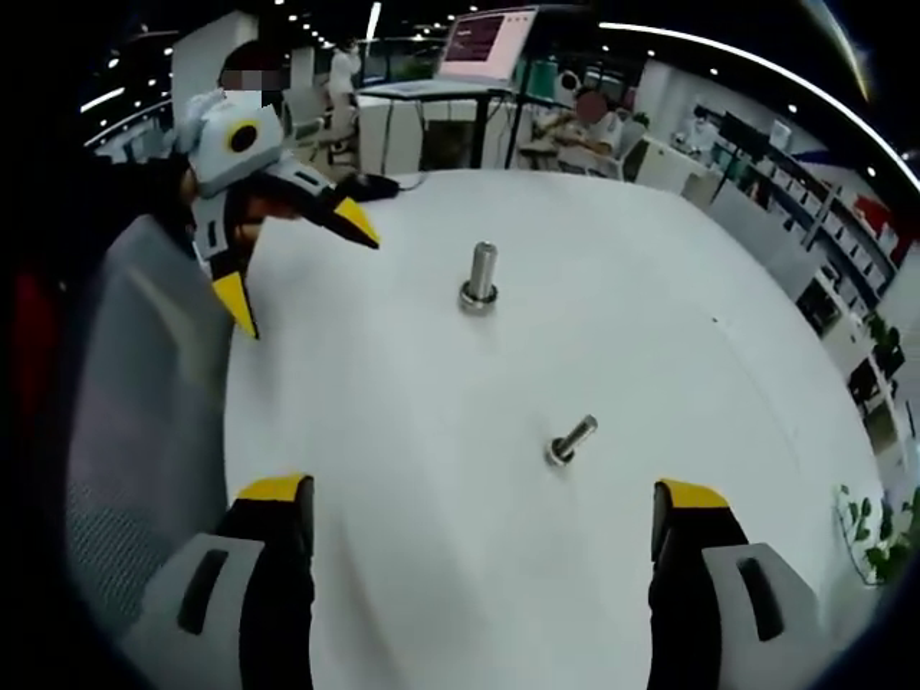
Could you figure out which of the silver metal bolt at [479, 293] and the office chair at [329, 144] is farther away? I'd go with the office chair.
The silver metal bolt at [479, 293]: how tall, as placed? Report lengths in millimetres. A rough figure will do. It stands 67 millimeters high.
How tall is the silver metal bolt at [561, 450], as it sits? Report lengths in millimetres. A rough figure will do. Its top is 57 millimeters up.
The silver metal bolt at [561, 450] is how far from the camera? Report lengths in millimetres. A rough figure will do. Its depth is about 196 millimeters.
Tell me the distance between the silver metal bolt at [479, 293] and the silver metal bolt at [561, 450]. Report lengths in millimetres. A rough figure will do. ~151 millimeters
